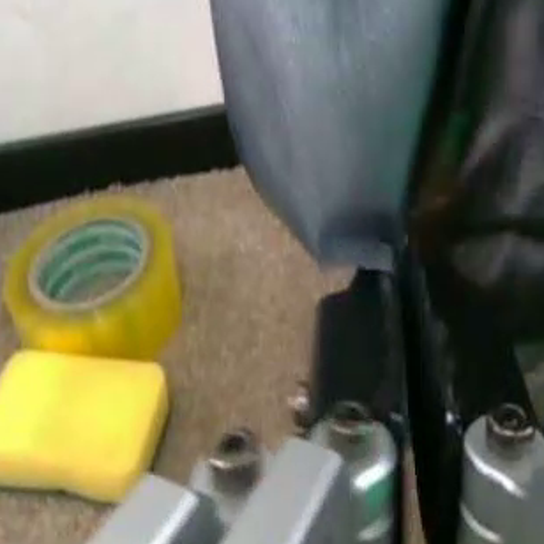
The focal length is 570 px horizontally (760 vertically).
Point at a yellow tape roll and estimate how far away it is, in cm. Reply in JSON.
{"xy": [98, 264], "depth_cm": 46.7}
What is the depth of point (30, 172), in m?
0.524
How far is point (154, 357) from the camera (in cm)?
42.5
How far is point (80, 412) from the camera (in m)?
0.354
